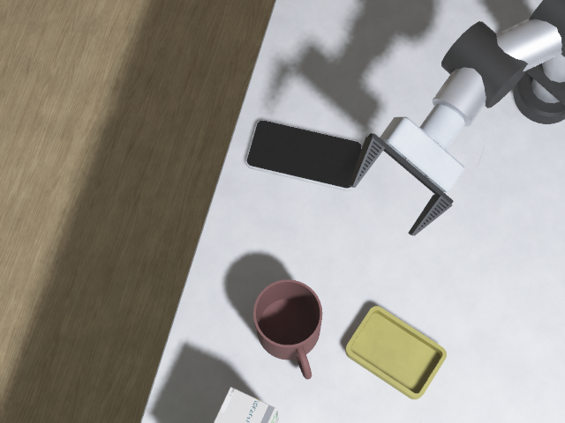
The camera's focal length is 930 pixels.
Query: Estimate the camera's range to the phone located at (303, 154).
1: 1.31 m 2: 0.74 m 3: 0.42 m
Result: 1
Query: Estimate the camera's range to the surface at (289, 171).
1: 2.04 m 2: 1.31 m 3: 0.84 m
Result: 2
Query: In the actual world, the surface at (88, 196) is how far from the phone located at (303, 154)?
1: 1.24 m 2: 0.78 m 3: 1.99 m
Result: 2
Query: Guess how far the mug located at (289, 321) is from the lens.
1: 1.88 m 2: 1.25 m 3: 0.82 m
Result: 2
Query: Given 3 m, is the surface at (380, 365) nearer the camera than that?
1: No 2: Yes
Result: 2
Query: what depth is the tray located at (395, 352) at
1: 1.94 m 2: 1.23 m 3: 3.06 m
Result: 2
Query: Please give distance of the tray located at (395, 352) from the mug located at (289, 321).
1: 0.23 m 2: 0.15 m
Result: 2
